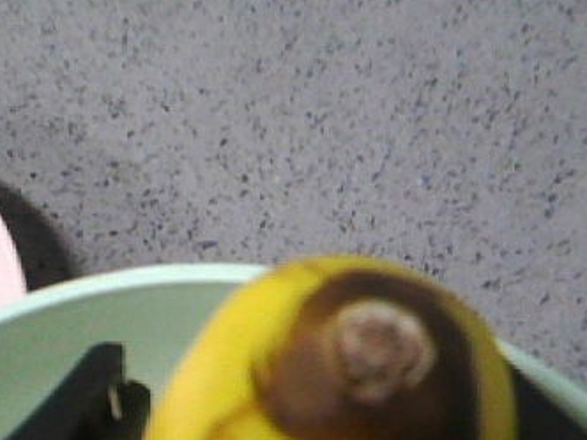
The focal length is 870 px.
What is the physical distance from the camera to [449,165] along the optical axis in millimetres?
273

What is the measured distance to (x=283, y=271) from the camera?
8.6 centimetres

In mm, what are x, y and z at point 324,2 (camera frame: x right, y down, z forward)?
(11, -79, 313)

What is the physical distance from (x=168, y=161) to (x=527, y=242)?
0.118 metres

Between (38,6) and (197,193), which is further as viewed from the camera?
(38,6)

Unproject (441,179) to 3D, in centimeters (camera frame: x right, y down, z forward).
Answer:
(4.6, -1.3, 27.2)

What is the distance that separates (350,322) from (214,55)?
0.799ft

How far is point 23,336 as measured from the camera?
0.547 feet

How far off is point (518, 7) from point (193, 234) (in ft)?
0.445

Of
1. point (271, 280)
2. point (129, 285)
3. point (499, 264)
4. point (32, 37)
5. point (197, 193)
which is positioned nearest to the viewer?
point (271, 280)

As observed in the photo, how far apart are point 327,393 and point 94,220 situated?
8.66 inches

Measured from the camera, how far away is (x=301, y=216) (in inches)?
10.74

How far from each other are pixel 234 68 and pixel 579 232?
5.04 inches

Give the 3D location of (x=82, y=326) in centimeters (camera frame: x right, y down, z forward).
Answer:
(-4.1, 2.0, 16.8)

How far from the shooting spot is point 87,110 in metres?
0.306

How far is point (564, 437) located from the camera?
87 mm

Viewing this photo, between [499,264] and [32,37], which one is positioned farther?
[32,37]

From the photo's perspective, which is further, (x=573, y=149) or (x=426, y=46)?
(x=426, y=46)

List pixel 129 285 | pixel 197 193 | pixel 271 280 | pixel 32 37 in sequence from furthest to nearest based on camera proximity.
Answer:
pixel 32 37
pixel 197 193
pixel 129 285
pixel 271 280

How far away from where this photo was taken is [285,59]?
30.3 cm

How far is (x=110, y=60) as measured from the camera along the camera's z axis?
0.315 metres

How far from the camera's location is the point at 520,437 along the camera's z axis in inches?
3.45
